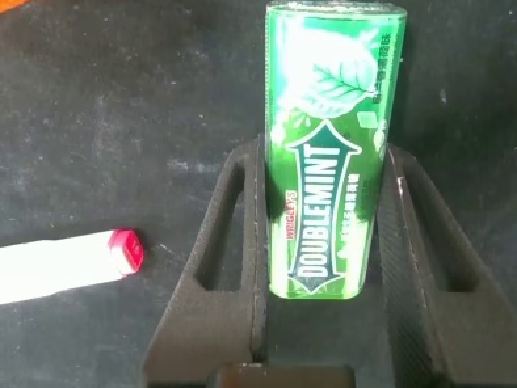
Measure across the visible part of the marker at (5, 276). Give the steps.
Physical size ~ 1.7 cm
Edges: (0, 247), (10, 302)
Apparent size = sqrt((10 - 0)**2 + (302 - 247)**2) = 56 px
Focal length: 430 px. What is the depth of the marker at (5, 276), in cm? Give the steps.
Depth = focal length * physical size / apparent size = 430 * 1.7 / 56 = 13.1 cm
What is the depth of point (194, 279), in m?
0.079
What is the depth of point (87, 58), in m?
0.103
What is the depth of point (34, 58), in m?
0.103
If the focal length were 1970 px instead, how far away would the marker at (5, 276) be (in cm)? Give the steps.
Depth = focal length * physical size / apparent size = 1970 * 1.7 / 56 = 59.8 cm
